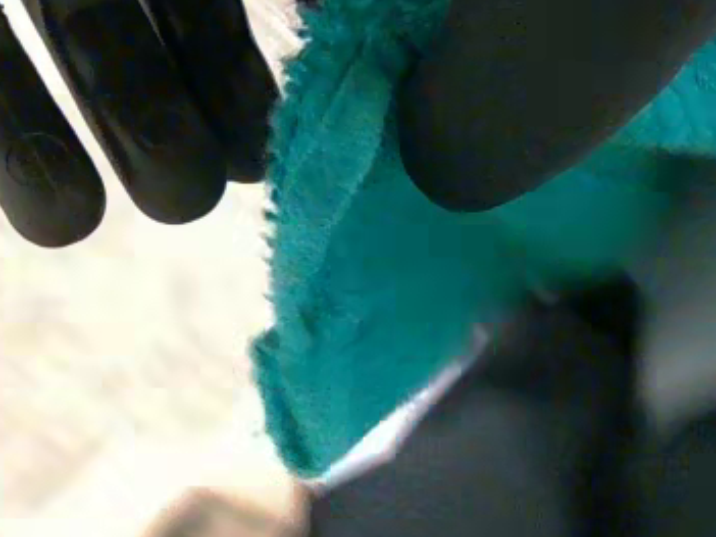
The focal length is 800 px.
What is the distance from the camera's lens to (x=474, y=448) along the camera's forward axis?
289mm

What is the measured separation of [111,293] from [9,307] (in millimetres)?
73

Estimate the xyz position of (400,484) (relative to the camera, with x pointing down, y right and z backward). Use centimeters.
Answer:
(7.9, 1.5, -30.2)

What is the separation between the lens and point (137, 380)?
1.955ft

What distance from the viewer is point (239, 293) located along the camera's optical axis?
0.625 m

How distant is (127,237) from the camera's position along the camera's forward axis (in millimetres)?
586

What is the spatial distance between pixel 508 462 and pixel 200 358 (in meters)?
0.382

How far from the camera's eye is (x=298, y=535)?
1.032ft

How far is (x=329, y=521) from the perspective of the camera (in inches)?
12.34

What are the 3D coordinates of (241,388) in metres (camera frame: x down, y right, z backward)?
(0.095, -0.093, -0.634)

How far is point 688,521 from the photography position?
220mm

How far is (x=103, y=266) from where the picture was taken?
22.79 inches

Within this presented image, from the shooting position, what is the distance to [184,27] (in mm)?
135

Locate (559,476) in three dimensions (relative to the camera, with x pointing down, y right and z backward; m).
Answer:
(0.064, 0.061, -0.257)
